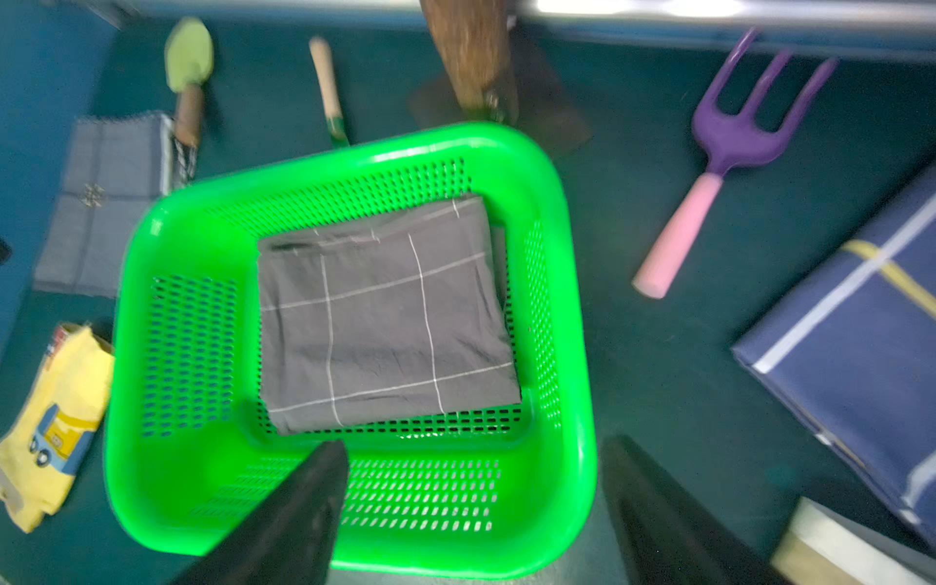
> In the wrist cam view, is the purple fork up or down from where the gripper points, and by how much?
That's 6.8 centimetres up, gripper frame.
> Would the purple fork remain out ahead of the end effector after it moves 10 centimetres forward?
yes
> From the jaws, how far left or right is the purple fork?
I'd say 21.2 centimetres to the right.
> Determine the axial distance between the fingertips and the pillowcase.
About 19.4 centimetres along the axis.
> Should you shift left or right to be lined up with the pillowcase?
Left!
